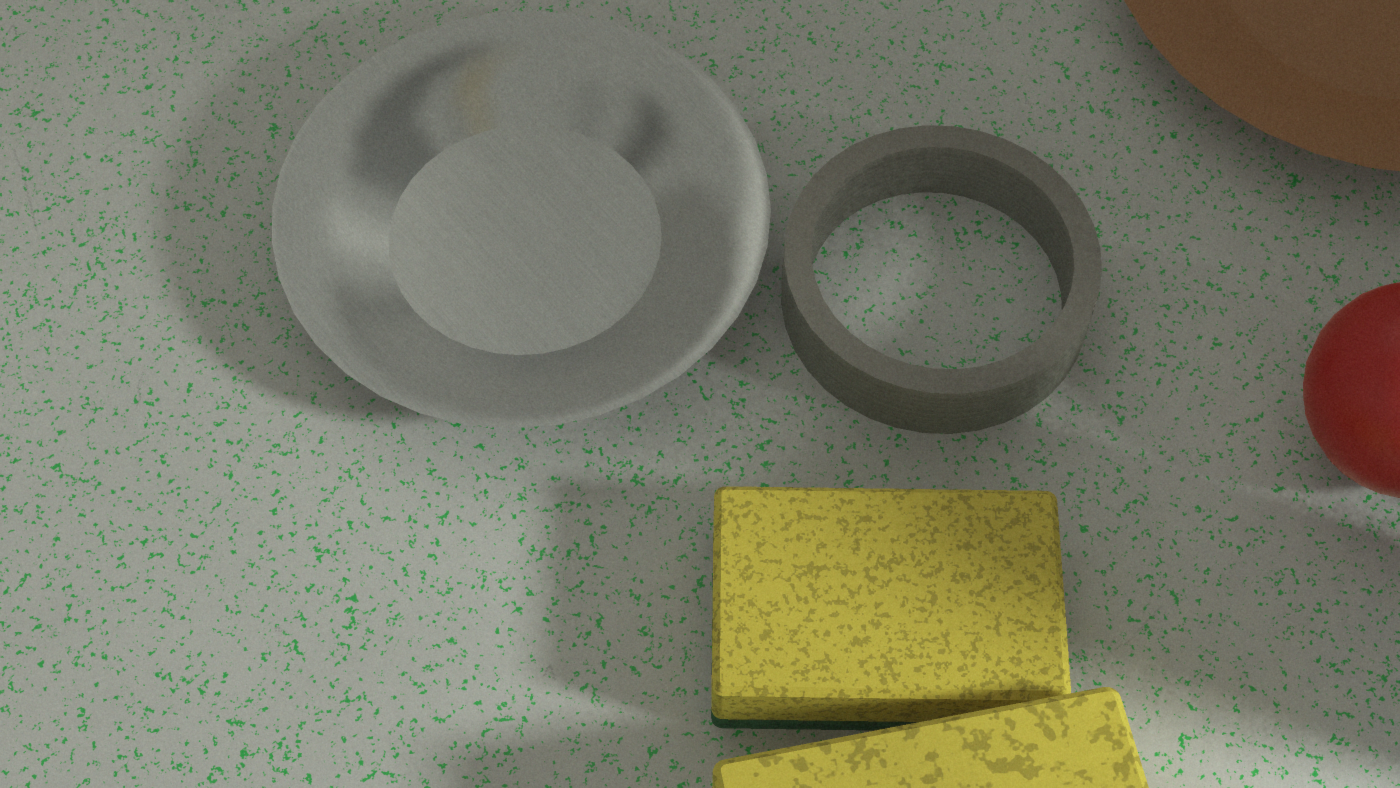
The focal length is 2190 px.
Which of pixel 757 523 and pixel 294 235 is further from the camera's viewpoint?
pixel 294 235

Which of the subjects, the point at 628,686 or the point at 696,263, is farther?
the point at 696,263

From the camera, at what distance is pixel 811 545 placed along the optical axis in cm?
58.4

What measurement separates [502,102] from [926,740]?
25.1cm

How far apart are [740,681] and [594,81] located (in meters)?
0.208

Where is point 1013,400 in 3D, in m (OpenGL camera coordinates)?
(0.089, -0.002, -0.623)

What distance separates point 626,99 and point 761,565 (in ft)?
0.556

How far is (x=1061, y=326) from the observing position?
621 millimetres

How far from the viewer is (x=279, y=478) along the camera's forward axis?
62.4 cm

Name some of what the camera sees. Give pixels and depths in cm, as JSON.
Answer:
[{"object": "plate", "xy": [521, 219], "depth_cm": 66.2}]

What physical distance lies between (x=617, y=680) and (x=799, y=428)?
0.305ft

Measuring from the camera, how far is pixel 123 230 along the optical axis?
2.178 ft

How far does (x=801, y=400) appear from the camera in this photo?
0.637m

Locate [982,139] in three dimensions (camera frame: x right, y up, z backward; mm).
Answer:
(84, 76, -652)

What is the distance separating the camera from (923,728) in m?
0.546

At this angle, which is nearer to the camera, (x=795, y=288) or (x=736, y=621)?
(x=736, y=621)

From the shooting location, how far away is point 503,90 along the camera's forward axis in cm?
67.8

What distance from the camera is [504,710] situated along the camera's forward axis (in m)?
0.590
